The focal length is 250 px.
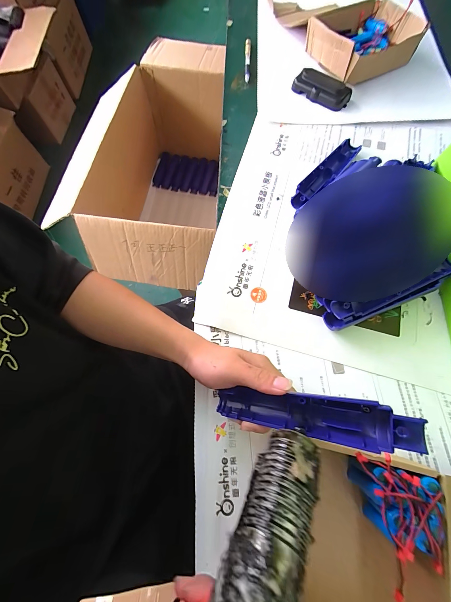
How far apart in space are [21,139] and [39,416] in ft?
5.457

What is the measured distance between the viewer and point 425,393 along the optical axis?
12.23 inches

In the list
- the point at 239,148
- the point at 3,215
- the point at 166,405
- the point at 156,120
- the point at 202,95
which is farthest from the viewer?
the point at 156,120

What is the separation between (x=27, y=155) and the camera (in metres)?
1.288

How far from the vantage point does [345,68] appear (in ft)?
1.512

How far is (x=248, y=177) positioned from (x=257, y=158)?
0.045 metres

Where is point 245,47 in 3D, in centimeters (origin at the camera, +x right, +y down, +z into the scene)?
(4.2, -54.3, 51.6)

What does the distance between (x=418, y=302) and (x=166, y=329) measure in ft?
1.111

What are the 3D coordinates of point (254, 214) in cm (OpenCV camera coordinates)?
(4.5, -13.6, 38.5)

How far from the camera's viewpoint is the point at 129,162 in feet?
3.255

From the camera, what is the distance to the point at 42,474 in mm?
246

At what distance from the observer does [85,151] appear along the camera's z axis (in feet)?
3.048

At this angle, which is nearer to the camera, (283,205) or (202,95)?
(283,205)

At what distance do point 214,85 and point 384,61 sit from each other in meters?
0.461

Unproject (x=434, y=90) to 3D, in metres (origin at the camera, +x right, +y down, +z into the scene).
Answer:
(0.408, -0.414, 0.481)

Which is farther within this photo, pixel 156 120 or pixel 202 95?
pixel 156 120

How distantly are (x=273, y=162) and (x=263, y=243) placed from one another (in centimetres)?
16.3

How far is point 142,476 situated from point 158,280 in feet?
1.392

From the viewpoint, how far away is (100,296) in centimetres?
29.9

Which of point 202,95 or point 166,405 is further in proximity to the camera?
point 202,95

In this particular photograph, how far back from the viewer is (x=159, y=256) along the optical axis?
23.19 inches

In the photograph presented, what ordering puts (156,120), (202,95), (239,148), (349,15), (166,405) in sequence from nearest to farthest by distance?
(166,405), (239,148), (349,15), (202,95), (156,120)

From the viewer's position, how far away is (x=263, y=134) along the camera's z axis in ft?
1.430
